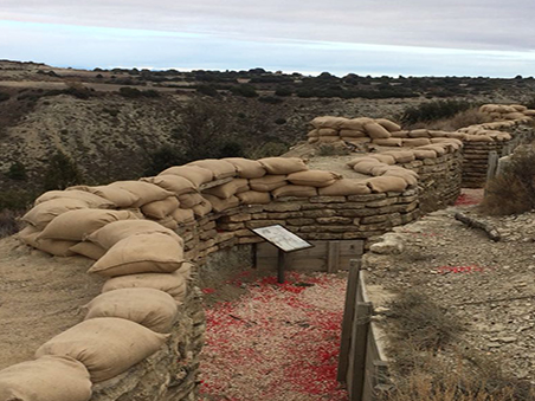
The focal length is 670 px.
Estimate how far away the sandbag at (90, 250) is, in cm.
589.8
